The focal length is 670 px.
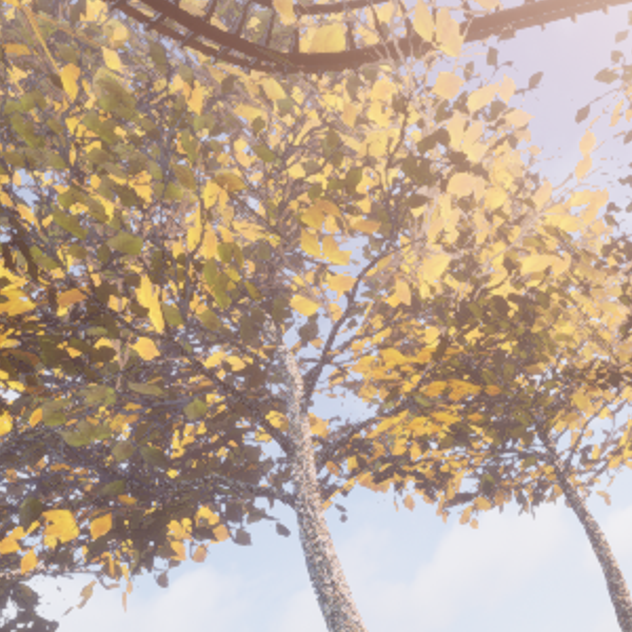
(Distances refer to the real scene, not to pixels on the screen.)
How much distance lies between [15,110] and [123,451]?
10134 mm

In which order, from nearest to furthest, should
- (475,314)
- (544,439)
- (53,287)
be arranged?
(53,287)
(475,314)
(544,439)

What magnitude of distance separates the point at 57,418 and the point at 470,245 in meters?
16.4

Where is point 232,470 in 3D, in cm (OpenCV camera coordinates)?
(-315, 646, 2983)

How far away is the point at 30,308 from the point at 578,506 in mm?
19311

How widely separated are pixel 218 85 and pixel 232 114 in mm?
2197

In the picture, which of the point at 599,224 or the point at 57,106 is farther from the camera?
the point at 599,224

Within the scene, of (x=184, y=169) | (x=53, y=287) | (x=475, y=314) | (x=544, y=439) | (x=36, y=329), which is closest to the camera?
(x=184, y=169)

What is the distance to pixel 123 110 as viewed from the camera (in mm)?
19628

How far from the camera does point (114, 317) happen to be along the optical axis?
20517 millimetres

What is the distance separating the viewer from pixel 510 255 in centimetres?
2393

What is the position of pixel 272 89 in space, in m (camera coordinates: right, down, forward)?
(-1.13, -7.04, 21.50)

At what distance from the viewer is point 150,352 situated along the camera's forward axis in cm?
2459

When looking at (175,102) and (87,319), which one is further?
(175,102)

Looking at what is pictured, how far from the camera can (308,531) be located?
68.2ft

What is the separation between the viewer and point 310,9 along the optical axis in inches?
770

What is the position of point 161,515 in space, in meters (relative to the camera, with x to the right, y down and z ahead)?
(-5.22, 7.13, 26.17)

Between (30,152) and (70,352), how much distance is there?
6.23 metres

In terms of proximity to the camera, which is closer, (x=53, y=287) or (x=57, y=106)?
(x=53, y=287)

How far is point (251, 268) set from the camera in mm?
29481

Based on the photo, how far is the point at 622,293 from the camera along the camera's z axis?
72.5 feet

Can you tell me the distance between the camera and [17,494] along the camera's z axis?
126 feet

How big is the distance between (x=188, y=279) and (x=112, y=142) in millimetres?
4038
